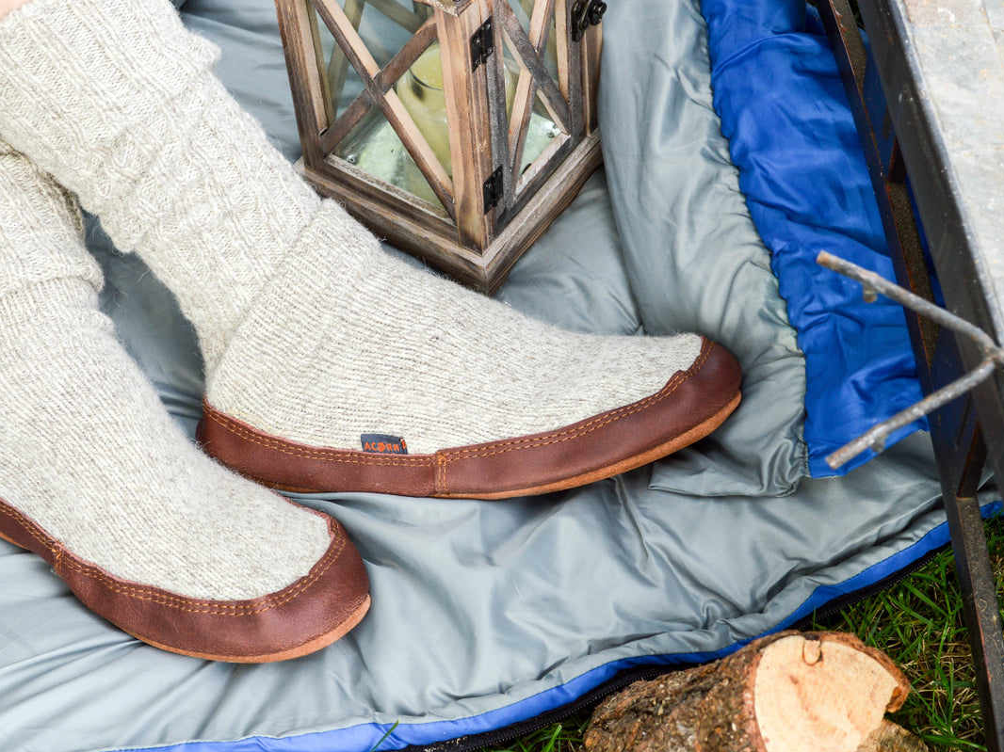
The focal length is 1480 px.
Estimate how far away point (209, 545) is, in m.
0.68
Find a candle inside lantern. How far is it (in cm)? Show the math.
Pixel: (435, 113)
Opposite edges: (417, 195), (440, 47)
Span in pixels = √((440 − 417)² + (195 − 47)²) = 150 px
Physical span ≈ 7.8 cm
Distance = focal length × physical span / span in pixels = 1480 × 7.8 / 150 = 77.0 cm
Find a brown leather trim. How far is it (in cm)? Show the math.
Pixel: (500, 456)
Opposite edges: (215, 456), (730, 411)
Span in pixels = √((730 − 215)² + (456 − 411)²) = 517 px
Physical span ≈ 25.4 cm
Distance = focal length × physical span / span in pixels = 1480 × 25.4 / 517 = 72.7 cm
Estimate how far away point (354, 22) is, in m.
0.74
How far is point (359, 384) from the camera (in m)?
0.72
